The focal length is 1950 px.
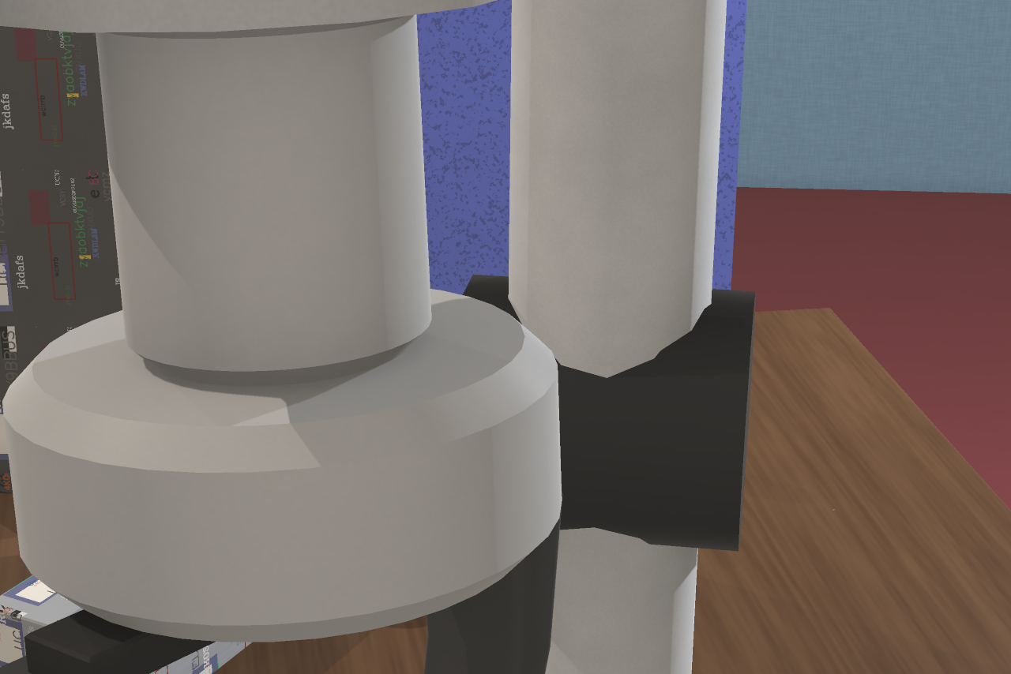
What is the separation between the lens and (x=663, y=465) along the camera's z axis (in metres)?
0.686

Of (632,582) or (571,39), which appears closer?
(571,39)

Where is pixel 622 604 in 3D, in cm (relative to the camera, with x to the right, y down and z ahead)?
(4.3, 9.9, 72.4)

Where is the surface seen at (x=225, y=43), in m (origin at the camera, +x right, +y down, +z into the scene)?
(-0.034, -0.036, 0.240)

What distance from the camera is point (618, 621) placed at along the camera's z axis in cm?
72.7

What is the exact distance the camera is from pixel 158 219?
0.823 feet

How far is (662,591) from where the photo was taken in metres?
0.729

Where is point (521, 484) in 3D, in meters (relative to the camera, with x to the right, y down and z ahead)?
(0.002, 0.020, 0.258)

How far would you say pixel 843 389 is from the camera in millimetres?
1250

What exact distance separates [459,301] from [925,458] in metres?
0.903

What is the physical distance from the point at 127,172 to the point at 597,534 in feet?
1.562

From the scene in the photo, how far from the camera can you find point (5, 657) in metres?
0.828

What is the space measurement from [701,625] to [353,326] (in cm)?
74.3

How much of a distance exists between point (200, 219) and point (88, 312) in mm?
834

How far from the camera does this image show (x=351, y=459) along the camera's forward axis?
0.240 m

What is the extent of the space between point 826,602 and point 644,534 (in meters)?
0.313

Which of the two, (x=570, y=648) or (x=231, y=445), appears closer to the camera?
(x=231, y=445)

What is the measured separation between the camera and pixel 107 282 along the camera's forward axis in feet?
3.456

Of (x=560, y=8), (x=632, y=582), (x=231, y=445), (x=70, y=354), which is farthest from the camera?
(x=632, y=582)

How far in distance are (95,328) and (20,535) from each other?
3.5cm

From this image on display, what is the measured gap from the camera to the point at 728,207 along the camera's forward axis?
65.05 inches

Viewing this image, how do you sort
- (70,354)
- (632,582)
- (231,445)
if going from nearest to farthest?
(231,445) → (70,354) → (632,582)

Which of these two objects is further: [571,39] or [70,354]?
[571,39]
